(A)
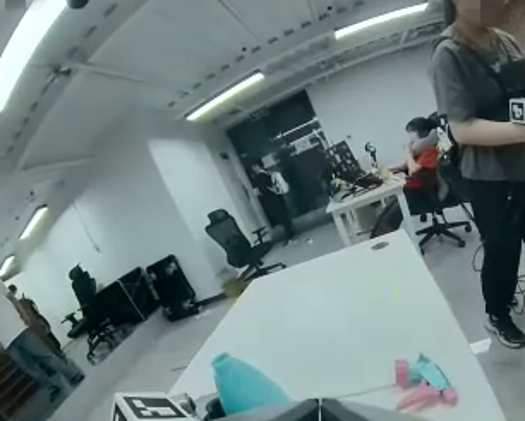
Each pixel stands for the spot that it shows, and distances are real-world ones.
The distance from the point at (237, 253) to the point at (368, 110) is 314 centimeters.
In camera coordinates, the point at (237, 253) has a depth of 334 centimeters.
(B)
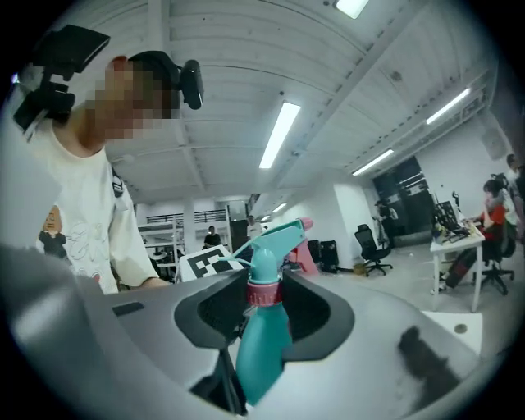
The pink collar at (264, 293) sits 9 centimeters from the camera.
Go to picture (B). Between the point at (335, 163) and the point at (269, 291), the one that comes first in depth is the point at (269, 291).
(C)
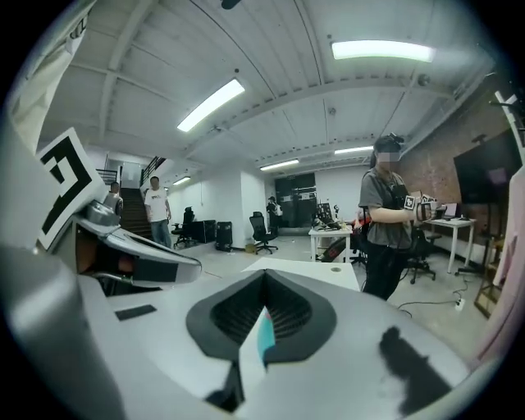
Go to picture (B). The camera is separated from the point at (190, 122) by 148 centimeters.
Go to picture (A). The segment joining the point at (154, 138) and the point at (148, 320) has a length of 250 centimeters.
